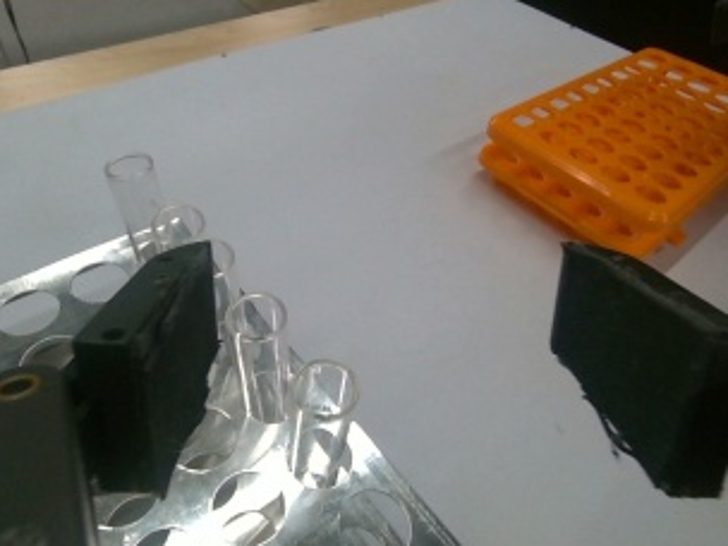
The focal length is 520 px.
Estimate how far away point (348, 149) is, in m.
0.382
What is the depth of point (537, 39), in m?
0.560
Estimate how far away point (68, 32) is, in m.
1.812
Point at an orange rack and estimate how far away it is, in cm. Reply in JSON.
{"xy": [616, 152], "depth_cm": 32.6}
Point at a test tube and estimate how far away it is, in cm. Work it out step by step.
Position in the image: (130, 171)
Edge pixels: (123, 212), (161, 199)
Span in pixels = √((161 - 123)² + (212 - 199)²) = 40 px
True span ≈ 1.3 cm
Distance from the camera = focal length · true span / span in pixels = 520 · 1.3 / 40 = 16.9 cm
